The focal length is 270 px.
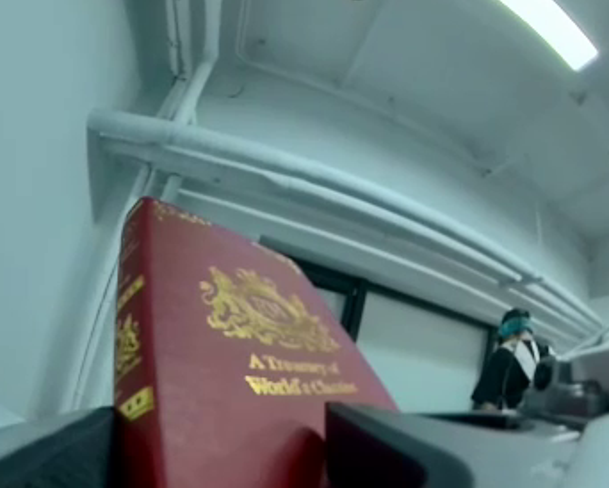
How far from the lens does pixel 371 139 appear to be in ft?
6.910

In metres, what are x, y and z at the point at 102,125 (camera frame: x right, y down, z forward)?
(-1.048, -0.707, 1.155)

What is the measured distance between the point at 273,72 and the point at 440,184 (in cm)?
157.6

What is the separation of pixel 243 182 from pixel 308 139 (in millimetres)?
638

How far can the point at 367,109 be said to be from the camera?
2209 mm

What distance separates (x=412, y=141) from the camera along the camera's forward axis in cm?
228.2

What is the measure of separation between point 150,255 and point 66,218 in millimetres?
1617

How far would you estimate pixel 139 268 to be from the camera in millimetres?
99

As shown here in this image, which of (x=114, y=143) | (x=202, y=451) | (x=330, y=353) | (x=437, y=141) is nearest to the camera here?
(x=202, y=451)

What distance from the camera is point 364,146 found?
205.3 cm

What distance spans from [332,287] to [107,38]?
220.5 cm

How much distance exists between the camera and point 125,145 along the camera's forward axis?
4.309 ft

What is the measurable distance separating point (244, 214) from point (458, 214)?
5.639 ft

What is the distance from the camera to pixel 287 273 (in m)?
0.177

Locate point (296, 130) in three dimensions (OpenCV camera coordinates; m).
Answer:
(-0.029, -0.790, 1.881)

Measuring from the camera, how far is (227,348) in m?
0.099

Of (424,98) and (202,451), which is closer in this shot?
(202,451)

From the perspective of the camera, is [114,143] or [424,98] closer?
[114,143]

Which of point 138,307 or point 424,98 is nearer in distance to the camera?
point 138,307

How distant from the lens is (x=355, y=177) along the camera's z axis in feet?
5.025

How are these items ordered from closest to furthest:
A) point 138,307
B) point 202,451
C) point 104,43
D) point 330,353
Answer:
point 202,451 < point 138,307 < point 330,353 < point 104,43

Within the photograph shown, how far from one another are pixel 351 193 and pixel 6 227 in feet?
5.616

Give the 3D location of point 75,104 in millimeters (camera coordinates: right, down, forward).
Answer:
(-1071, -768, 966)
